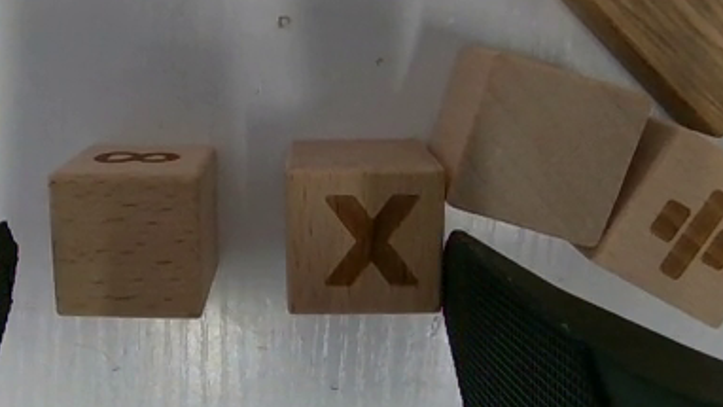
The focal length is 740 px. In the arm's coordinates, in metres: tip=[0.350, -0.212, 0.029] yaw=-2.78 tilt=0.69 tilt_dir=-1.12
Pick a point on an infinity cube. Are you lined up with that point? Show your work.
Infinity cube: pixel (137, 231)
Where the gripper would land if lowered straight down: (228, 233)
Offset right in the picture ≈ -0.016 m
Offset up in the picture ≈ 0.004 m
Picture right, in the arm's axes = (cos(yaw), sin(yaw)) = (cos(-2.78), sin(-2.78)) = (-0.935, -0.354)
Picture up, in the arm's axes = (-sin(yaw), cos(yaw)) = (0.354, -0.935)
Move = offset right × picture right + offset up × picture up = -0.016 × (-0.935, -0.354) + 0.004 × (0.354, -0.935) = (0.016, 0.002) m
New position = tip + move = (0.350, -0.212) + (0.016, 0.002) = (0.366, -0.210) m
Length of the move = √(0.016² + 0.002²) = 0.016 m
Lined up (within 0.02 m)? 0.016 < 0.02, so yes
